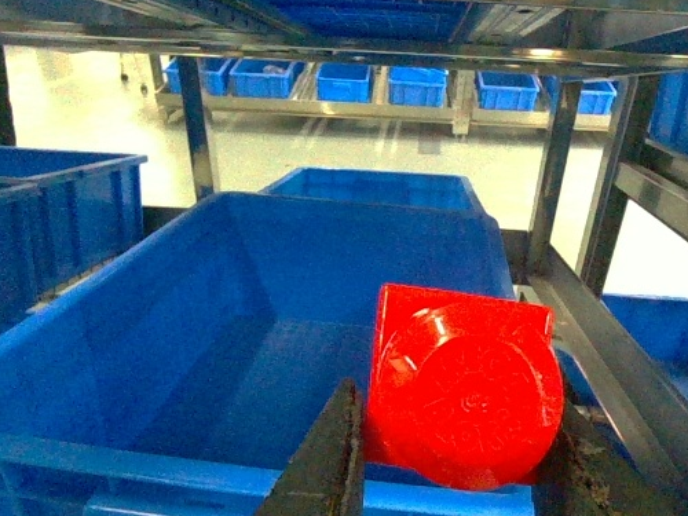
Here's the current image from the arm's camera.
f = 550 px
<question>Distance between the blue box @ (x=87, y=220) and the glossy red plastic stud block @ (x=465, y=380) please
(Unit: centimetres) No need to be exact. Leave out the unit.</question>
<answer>98</answer>
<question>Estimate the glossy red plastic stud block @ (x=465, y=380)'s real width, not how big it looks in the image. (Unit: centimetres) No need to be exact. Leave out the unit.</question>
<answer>3</answer>
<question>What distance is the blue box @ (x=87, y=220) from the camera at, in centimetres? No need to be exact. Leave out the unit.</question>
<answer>90</answer>
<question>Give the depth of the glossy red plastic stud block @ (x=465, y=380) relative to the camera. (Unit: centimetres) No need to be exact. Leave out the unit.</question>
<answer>8</answer>
